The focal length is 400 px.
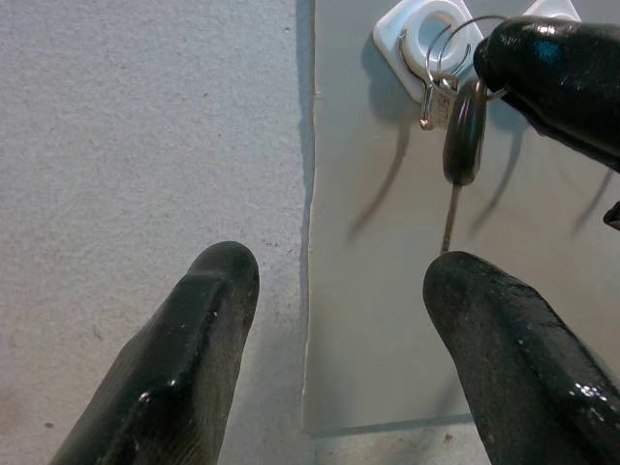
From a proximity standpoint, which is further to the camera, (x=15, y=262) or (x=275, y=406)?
(x=275, y=406)

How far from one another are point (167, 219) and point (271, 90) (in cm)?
7.8

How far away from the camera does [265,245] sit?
7.83 inches

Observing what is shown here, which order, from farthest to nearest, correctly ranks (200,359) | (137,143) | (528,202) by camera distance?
1. (528,202)
2. (137,143)
3. (200,359)

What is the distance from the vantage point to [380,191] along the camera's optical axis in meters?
0.201

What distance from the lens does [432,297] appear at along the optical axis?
0.100m

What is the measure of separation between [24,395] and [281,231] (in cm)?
15.0

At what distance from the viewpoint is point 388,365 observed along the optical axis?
229 millimetres

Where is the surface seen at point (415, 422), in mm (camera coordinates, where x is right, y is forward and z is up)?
(63, 246, -120)

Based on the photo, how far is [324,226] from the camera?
201 mm

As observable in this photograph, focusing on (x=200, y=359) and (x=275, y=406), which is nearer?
(x=200, y=359)

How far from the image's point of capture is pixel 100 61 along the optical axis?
6.54 inches

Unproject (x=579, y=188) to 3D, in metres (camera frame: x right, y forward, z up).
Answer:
(0.153, 0.226, 0.024)

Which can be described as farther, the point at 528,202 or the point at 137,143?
the point at 528,202

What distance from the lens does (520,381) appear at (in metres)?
0.063

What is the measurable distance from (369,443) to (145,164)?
8.09 inches

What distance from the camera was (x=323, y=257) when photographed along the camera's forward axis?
0.671 ft

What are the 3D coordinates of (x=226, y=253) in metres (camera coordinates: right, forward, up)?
(-0.020, 0.091, -0.005)

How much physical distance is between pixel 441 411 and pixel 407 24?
22.2 centimetres

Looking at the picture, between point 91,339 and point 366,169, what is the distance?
0.160 m

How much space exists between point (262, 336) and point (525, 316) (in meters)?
0.163

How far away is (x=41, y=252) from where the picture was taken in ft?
0.588

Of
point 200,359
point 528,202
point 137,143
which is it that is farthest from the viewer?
point 528,202
